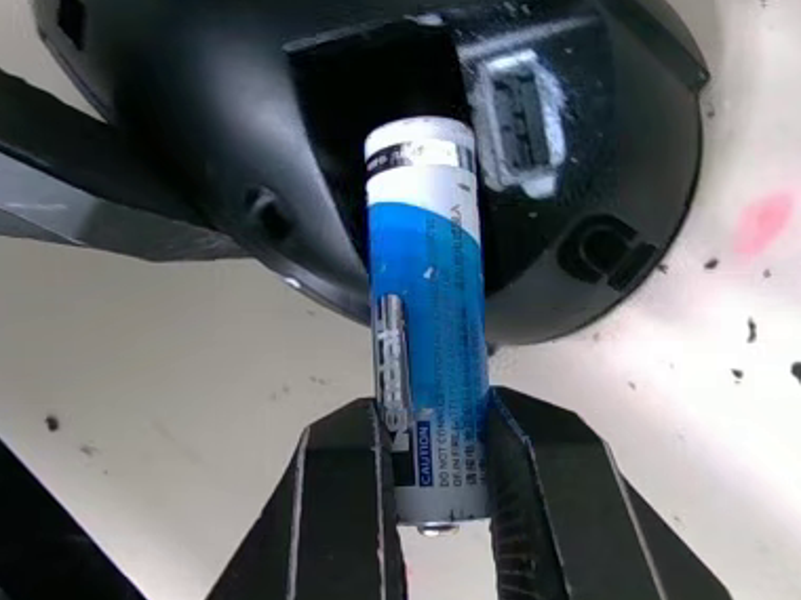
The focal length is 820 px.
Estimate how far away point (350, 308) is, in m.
0.112
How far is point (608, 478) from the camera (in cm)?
7.7
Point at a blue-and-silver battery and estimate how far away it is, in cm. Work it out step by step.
Position in the image: (426, 285)
Edge pixels: (418, 118), (440, 530)
Size in pixels = √((440 - 418)² + (530 - 118)²) = 413 px
Actual size ≈ 4.8 cm
Depth = focal length × actual size / size in pixels = 820 × 4.8 / 413 = 9.5 cm
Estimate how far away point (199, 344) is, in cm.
14.7
